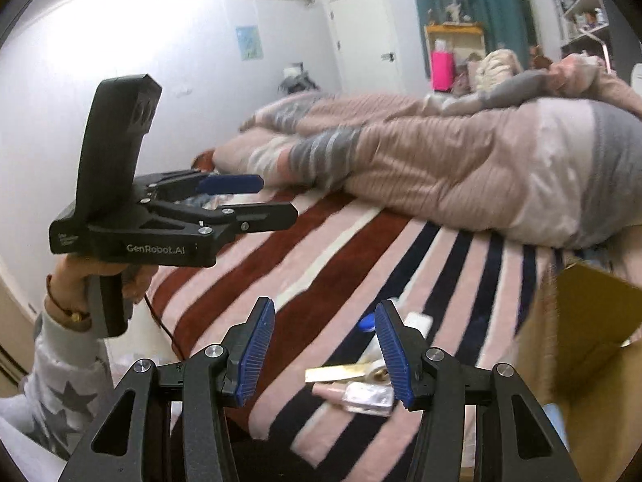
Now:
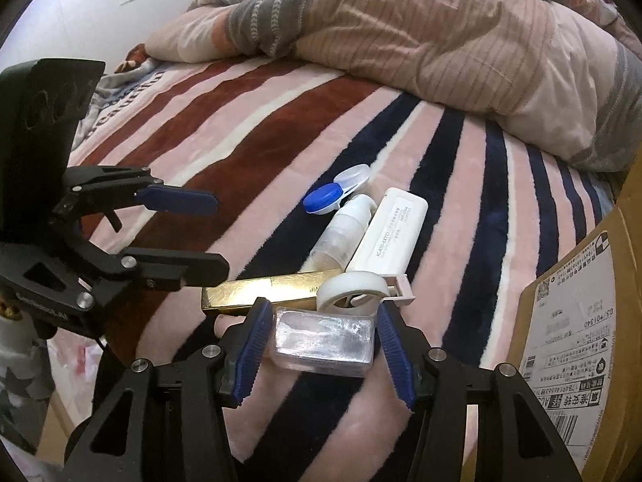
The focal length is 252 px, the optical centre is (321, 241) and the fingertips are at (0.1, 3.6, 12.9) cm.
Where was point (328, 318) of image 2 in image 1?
[370, 385]
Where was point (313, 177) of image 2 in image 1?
[364, 306]
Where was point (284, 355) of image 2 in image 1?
[347, 402]
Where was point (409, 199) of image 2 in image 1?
[421, 318]
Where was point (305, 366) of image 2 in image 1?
[356, 408]
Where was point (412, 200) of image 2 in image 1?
[423, 318]
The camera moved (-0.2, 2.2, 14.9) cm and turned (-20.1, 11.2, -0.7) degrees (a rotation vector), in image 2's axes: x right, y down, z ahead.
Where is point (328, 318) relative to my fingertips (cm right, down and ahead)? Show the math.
In image 1: (370, 385)
Lens distortion: too large to triangulate
Depth by eye ~ 12.3 cm
Right of the camera ~ 0.4 cm
Down from the camera ~ 3.9 cm
Offset = (right, down, depth) - fingertips = (0.4, 3.9, 12.3) - (0.1, 3.6, 12.9) = (0.3, 0.3, -0.6) cm
Would the fingertips close on that exact spot? yes
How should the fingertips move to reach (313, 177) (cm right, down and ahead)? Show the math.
In image 1: (364, 306)
Lens distortion: too large to triangulate
Depth by eye ~ 21.1 cm
Right of the camera = (x - centre x) * depth / focal length = (313 - 321) * 21.1 / 252 = -0.7 cm
Down from the camera = (y - centre y) * depth / focal length = (177 - 241) * 21.1 / 252 = -5.4 cm
Offset = (right, down, depth) - fingertips = (-0.7, -5.4, 21.1) - (0.1, 3.6, 12.9) = (-0.8, -9.0, 8.2) cm
Would the fingertips close on that exact spot? no
